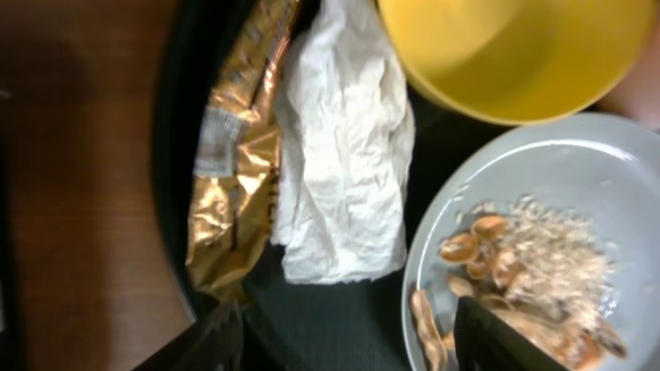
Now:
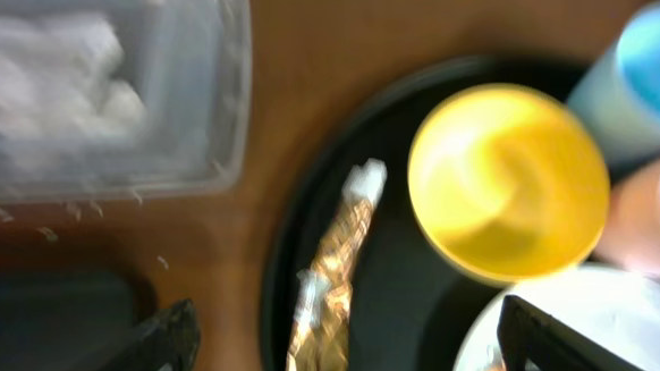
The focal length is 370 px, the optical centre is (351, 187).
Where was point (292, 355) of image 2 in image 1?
[196, 219]
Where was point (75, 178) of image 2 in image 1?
out of view
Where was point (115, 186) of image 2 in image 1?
out of view
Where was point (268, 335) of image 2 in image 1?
[164, 193]
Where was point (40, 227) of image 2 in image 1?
out of view
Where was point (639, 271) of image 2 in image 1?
[659, 119]
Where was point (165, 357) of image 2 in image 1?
on the gripper
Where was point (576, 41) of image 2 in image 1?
out of view
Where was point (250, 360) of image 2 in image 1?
[148, 226]
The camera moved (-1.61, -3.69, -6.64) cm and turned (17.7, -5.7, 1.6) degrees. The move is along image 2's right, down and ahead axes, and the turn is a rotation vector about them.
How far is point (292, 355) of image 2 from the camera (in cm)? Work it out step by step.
Same point in image 1: (196, 219)
Lens distortion: small
With the camera's turn undone = (196, 219) rotated by (-17.7, 5.7, -1.6) degrees = (230, 342)
Shift in x = 230 - 292 = -62 px
Pixels from centre = 230 - 351 = -121 px
Depth = (focal length * move right - pixels from centre * move ahead) / shift = (370 * (-1.61) - (-121) * (-6.64)) / (-62) = (-595.7 - 803.44) / (-62) = -1399.14 / (-62) = 22.6 cm
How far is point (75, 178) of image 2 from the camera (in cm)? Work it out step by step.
Same point in image 1: out of view, so can't triangulate
Depth by eye ≈ 28.0 cm
